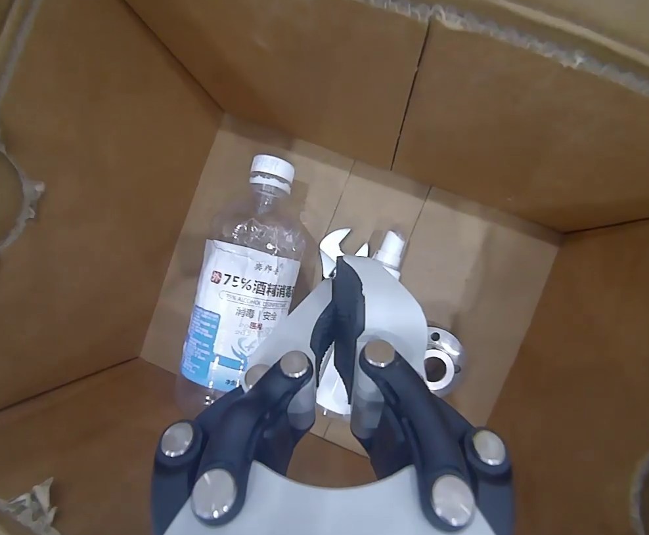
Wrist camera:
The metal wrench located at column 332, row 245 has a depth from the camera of 24 centimeters.
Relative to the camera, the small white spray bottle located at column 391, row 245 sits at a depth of 23 centimeters.
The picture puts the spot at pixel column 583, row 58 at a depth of 9 centimeters.
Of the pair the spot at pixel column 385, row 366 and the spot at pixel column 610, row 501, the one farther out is the spot at pixel column 610, row 501.
